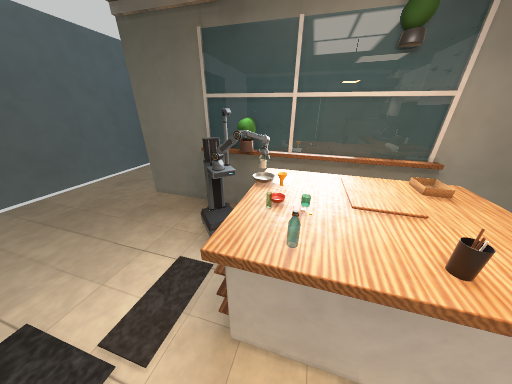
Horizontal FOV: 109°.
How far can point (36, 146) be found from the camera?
344.3cm

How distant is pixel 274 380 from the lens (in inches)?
46.84

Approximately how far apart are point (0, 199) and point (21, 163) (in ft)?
2.238

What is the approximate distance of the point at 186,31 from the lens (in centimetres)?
251.0

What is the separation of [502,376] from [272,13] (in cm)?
341.9

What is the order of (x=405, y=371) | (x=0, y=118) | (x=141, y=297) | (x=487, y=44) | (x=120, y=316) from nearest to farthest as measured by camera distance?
1. (x=405, y=371)
2. (x=120, y=316)
3. (x=141, y=297)
4. (x=487, y=44)
5. (x=0, y=118)

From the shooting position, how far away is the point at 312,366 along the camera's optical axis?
1254 mm

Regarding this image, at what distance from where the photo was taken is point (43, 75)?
3413 mm

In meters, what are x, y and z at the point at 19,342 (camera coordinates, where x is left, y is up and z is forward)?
(1.762, -1.121, 1.351)

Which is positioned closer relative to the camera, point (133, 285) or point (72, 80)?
point (133, 285)

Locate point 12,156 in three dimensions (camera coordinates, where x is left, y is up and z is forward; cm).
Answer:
(426.7, 62.2, 317.9)

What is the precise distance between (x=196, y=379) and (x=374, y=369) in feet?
3.666

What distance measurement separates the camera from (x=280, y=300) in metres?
1.083

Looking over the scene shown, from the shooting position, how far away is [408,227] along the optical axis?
1196 millimetres

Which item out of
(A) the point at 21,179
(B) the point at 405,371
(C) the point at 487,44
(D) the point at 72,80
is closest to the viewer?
(B) the point at 405,371

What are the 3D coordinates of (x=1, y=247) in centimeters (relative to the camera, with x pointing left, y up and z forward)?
(321.0, -70.0, 228.8)

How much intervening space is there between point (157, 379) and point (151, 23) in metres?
3.995

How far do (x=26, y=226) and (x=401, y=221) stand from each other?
15.289 ft

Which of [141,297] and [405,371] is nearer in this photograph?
[405,371]

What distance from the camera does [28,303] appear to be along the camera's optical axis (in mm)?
1639

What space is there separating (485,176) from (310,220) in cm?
261.9

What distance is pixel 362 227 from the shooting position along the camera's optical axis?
3.906ft

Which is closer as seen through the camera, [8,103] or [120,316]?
[120,316]
